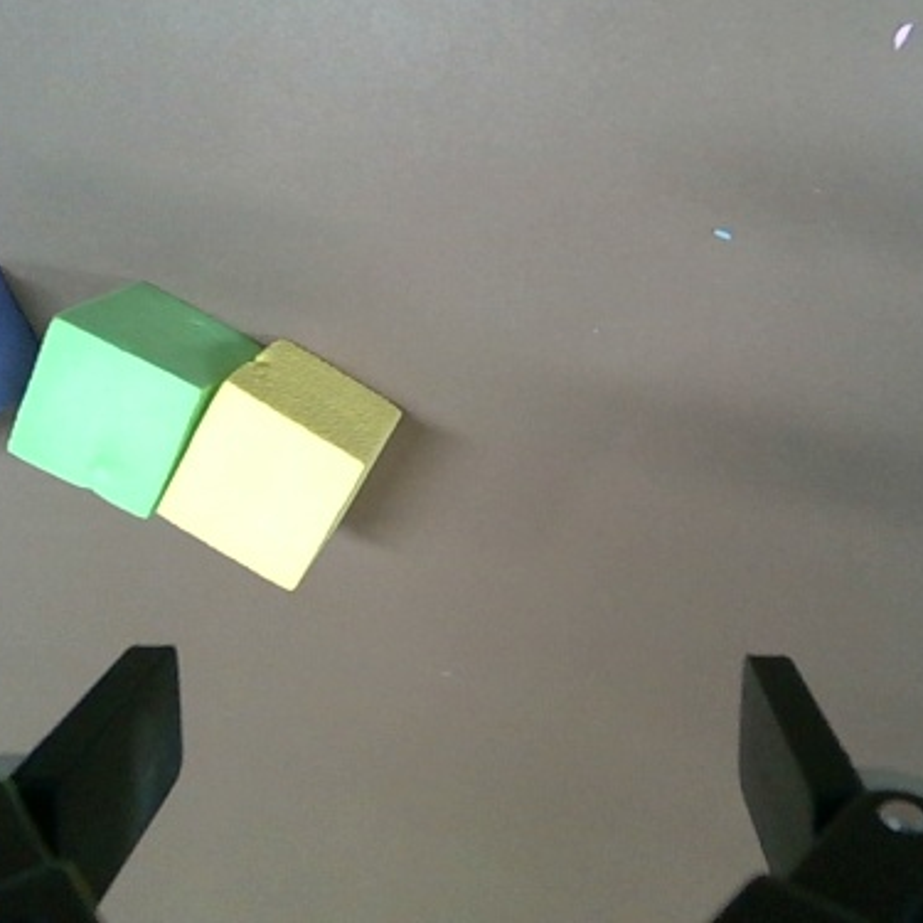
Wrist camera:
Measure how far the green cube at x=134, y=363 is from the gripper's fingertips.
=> I'd put it at 225 mm.
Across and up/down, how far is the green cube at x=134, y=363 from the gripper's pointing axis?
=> Go 129 mm left and 39 mm up.
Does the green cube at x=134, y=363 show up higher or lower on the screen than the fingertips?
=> In the photo, the green cube at x=134, y=363 appears higher than the fingertips.
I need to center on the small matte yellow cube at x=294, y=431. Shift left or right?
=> Looks like left.
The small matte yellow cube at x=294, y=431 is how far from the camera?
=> Its depth is about 340 mm.
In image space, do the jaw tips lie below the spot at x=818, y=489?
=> Yes.
